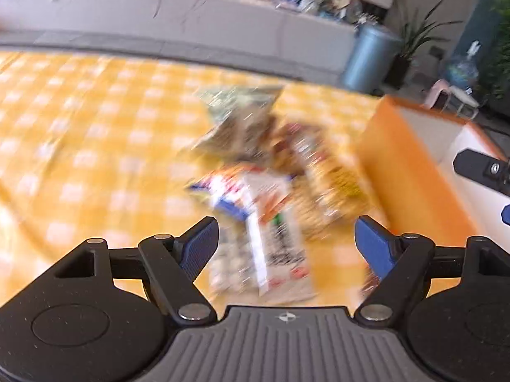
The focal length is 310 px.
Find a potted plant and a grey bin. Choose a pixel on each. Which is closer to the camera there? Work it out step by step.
Potted plant: pixel (414, 33), depth ≈ 195.7 cm
Grey bin: pixel (375, 48), depth ≈ 158.0 cm
Comparison: 158.0 < 195.7
Closer to the camera: grey bin
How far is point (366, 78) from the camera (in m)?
1.687
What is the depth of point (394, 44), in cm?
157.3
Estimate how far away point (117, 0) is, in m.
1.299
